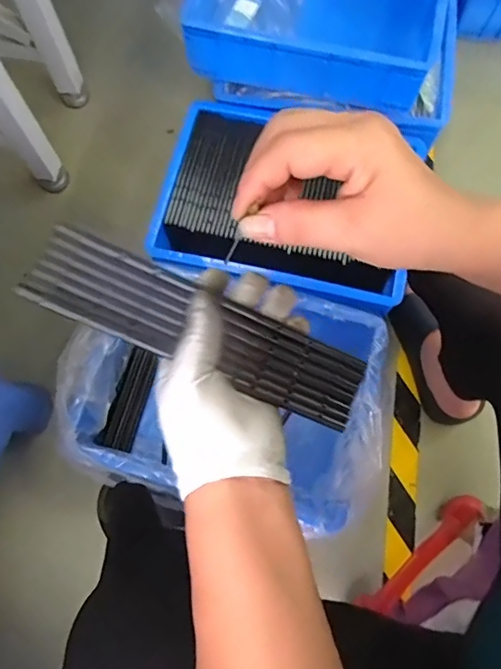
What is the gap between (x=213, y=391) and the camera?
0.903 ft

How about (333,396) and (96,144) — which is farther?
(96,144)

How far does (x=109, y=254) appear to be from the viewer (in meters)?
0.31

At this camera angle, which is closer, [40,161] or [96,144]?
[40,161]

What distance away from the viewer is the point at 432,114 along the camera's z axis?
0.87 metres

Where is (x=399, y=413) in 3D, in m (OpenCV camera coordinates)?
(0.238, 0.126, 0.793)

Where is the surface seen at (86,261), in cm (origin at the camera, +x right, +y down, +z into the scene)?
(-10.2, -4.5, 30.5)

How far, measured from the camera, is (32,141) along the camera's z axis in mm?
806

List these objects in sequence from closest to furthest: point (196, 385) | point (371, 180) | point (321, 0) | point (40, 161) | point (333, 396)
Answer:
point (371, 180), point (196, 385), point (333, 396), point (40, 161), point (321, 0)

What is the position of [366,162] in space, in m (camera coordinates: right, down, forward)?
(0.056, -0.082, 0.237)

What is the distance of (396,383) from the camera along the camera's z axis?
79.9 cm

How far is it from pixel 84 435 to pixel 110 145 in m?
0.62

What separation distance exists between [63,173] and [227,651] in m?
0.89

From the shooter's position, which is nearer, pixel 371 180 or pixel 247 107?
pixel 371 180

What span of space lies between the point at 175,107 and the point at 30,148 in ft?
1.09

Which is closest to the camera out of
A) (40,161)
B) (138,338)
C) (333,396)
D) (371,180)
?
(371,180)

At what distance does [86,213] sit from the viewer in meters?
0.99

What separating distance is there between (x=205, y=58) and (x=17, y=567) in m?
0.87

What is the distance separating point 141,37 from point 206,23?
267mm

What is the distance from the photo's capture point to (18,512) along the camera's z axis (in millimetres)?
762

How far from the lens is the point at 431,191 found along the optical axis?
25.3 cm

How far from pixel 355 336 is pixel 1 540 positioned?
24.43 inches

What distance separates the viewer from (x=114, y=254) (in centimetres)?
30.8
